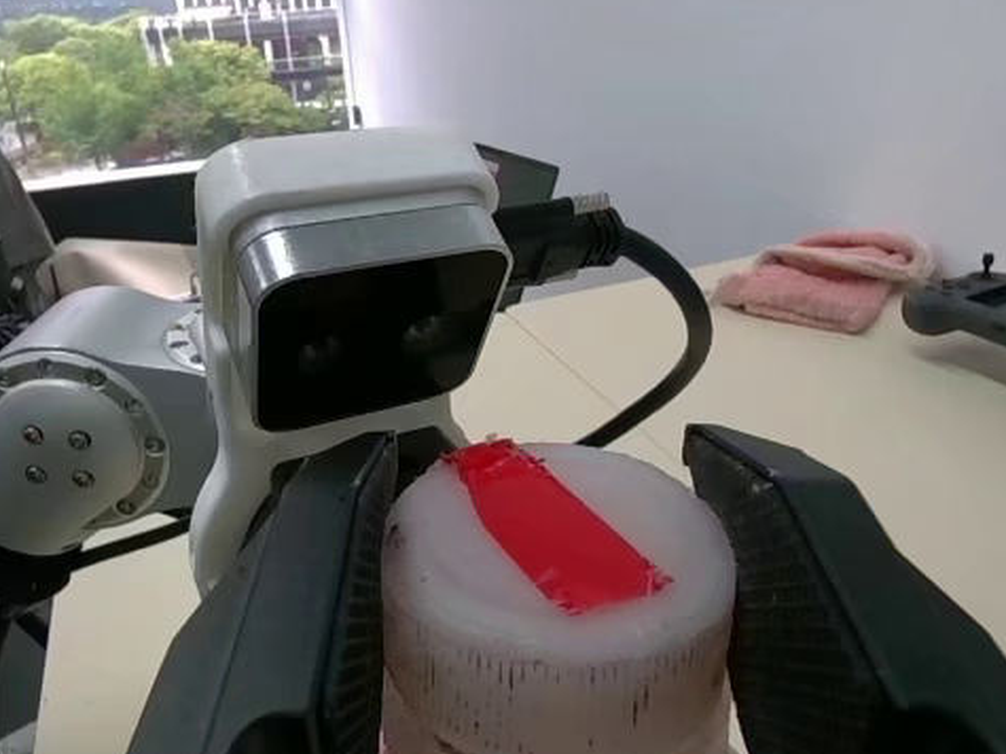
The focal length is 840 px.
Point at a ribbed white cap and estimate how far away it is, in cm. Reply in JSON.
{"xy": [532, 687], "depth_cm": 7.6}
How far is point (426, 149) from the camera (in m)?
0.140
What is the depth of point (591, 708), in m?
0.076
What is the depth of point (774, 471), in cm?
8.0
